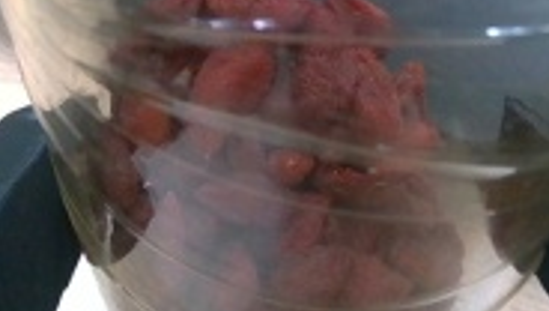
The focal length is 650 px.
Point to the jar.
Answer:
(290, 109)

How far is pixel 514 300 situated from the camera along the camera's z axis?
0.141m

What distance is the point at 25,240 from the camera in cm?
7.5

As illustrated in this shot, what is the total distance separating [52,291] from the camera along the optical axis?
0.084m

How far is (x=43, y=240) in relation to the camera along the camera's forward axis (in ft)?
0.265
